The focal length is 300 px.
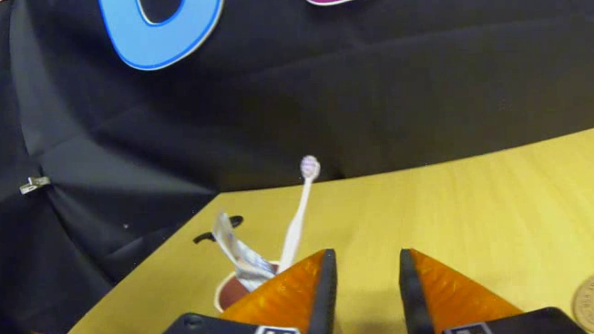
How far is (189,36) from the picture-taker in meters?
0.394

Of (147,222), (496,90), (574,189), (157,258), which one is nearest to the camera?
(574,189)

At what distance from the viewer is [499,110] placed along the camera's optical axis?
35.2cm

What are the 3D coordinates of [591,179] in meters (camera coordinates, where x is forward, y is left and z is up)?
(0.233, -0.370, -0.040)

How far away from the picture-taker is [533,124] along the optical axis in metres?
0.344

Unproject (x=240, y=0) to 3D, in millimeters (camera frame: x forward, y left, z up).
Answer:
(345, 93, 258)

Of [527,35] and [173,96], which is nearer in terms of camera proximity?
[527,35]

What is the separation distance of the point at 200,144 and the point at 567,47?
661 mm

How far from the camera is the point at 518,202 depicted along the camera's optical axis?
0.941 ft

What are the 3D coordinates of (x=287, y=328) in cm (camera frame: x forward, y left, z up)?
(8.3, 0.6, -6.1)

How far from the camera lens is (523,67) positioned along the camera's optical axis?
0.295 m

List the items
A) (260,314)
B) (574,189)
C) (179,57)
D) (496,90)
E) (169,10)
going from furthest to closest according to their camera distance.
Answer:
(179,57)
(169,10)
(496,90)
(574,189)
(260,314)

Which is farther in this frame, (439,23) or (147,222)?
(147,222)

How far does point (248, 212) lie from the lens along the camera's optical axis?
541 millimetres

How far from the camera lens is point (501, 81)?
32.2 cm

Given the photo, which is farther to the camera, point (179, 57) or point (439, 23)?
point (179, 57)

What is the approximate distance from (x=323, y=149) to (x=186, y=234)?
0.320 metres

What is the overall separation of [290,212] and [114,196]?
0.490m

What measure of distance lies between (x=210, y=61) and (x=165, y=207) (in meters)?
0.444

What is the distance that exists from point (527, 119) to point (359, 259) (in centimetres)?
34.5

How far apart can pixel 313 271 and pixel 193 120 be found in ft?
1.501

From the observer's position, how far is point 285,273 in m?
0.135

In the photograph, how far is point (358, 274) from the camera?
314 mm
